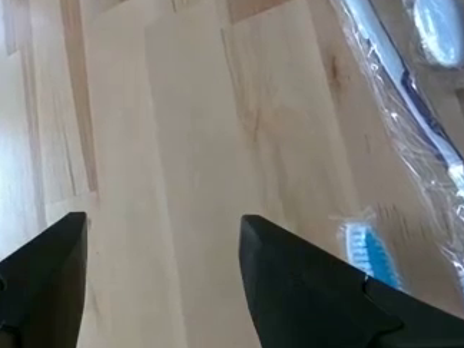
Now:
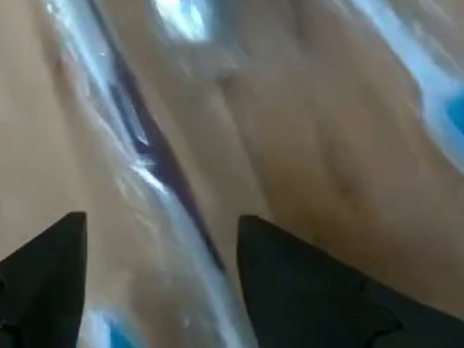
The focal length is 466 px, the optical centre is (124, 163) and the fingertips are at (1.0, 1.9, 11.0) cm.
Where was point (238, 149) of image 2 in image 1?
out of view
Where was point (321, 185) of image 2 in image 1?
out of view
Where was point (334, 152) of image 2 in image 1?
out of view
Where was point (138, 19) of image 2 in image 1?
[405, 46]
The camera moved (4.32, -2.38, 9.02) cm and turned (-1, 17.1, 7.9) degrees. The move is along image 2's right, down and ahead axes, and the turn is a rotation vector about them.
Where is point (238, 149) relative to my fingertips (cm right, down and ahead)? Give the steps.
In image 1: out of view, so can't triangulate
Depth by eye ≈ 12.0 cm
Right of the camera = (x - centre x) · depth / focal length = (238 - 124) · 12.0 / 466 = 2.9 cm
Down from the camera = (y - centre y) · depth / focal length = (149 - 163) · 12.0 / 466 = -0.4 cm
Offset = (right, down, depth) - fingertips = (2.9, -0.4, 12.0) - (1.0, 1.9, 11.0) = (1.9, -2.3, 1.0) cm
Between the fingers? no
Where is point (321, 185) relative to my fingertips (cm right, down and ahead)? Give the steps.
In image 1: out of view, so can't triangulate
Depth by eye ≈ 11.3 cm
Right of the camera = (x - centre x) · depth / focal length = (321 - 124) · 11.3 / 466 = 4.8 cm
Down from the camera = (y - centre y) · depth / focal length = (185 - 163) · 11.3 / 466 = 0.5 cm
Offset = (right, down, depth) - fingertips = (4.8, 0.5, 11.3) - (1.0, 1.9, 11.0) = (3.8, -1.4, 0.3) cm
Between the fingers? maybe
